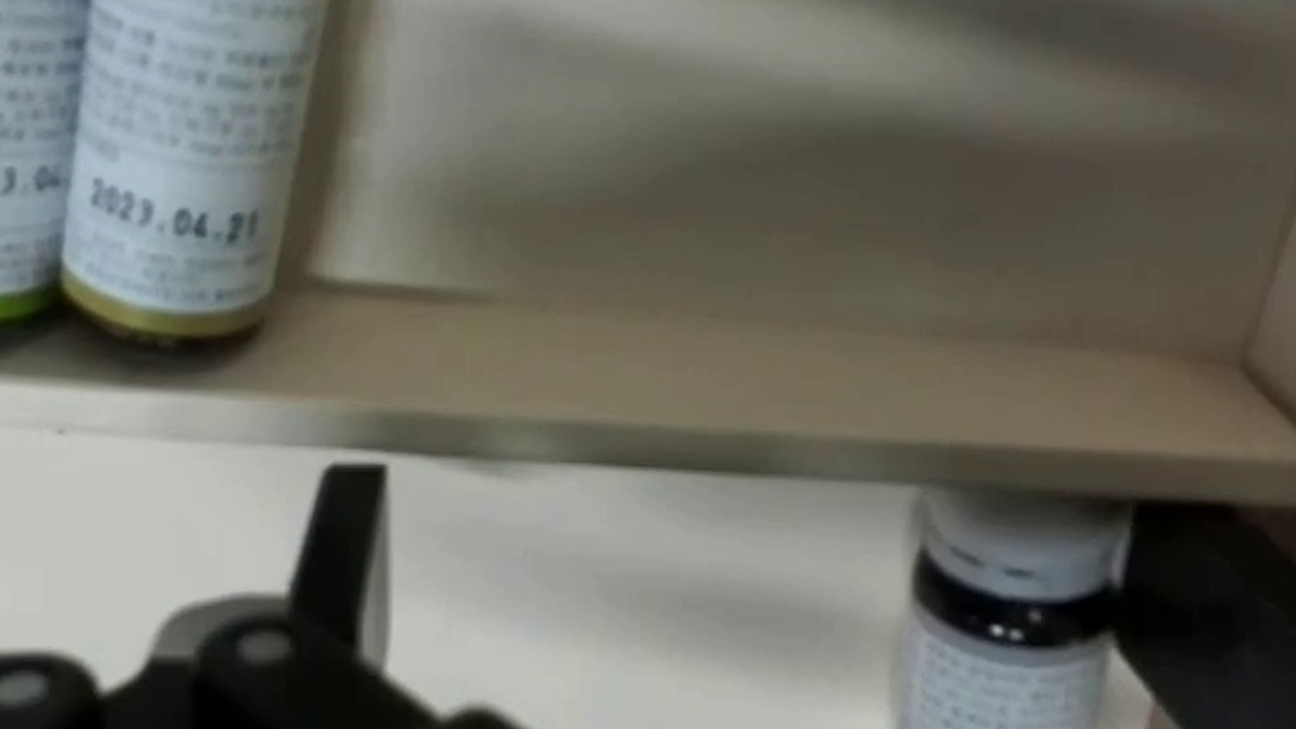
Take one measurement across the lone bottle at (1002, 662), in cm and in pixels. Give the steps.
Real span ≈ 2.5 cm
Opposite edges: (902, 652), (1105, 673)
Apparent span = √((1105 − 902)² + (673 − 652)²) = 204 px
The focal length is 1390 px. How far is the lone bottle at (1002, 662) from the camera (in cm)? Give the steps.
Distance from the camera = focal length × real span / apparent span = 1390 × 2.5 / 204 = 17.0 cm
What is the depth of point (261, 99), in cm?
14.8
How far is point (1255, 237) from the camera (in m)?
0.164
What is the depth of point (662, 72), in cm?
16.1
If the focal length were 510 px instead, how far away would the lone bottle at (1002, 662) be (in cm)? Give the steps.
Distance from the camera = focal length × real span / apparent span = 510 × 2.5 / 204 = 6.2 cm
